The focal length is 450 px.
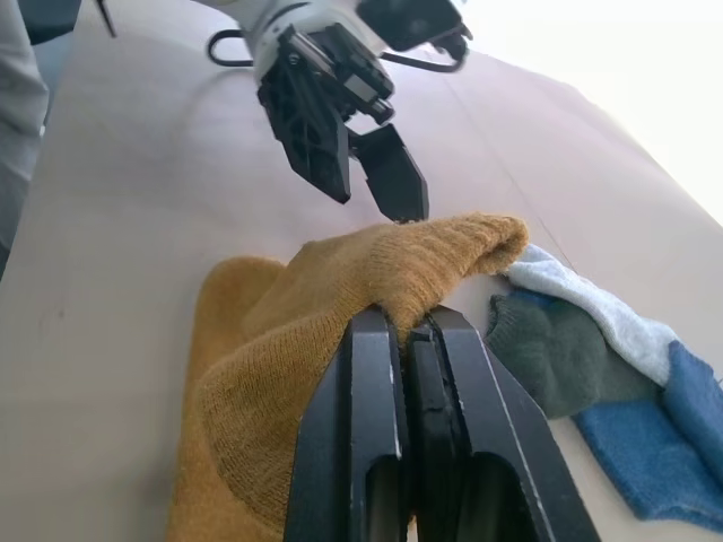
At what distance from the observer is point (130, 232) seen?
9.29 inches

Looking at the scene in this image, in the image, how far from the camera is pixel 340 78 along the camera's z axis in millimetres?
218

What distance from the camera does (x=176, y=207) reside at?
0.258 meters

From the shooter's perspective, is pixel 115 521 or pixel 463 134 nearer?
pixel 115 521

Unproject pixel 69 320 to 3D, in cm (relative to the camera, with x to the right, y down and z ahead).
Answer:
(-12.6, 2.2, 19.5)

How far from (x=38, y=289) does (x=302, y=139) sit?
0.446 ft

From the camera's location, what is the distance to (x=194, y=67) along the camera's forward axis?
0.362m

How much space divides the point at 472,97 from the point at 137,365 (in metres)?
0.529

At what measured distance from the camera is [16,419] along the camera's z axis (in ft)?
0.538

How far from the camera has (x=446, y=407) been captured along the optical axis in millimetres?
65

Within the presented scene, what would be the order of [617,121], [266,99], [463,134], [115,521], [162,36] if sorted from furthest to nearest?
[617,121] → [463,134] → [162,36] → [266,99] → [115,521]

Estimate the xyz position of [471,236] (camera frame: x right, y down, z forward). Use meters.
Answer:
(0.026, -0.008, 0.101)

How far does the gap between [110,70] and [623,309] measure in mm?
411

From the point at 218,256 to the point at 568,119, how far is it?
0.646 metres

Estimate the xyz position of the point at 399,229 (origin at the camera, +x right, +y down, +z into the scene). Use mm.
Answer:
(11, -10, 108)

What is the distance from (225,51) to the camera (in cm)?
39.6

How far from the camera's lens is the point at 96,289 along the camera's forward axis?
209mm

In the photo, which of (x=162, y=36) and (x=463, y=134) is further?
(x=463, y=134)

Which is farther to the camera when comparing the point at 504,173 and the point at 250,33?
the point at 504,173

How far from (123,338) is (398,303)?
0.517 ft

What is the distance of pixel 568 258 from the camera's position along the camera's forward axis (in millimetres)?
400

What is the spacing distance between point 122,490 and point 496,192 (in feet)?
1.252

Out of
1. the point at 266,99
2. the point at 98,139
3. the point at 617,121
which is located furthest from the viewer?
the point at 617,121
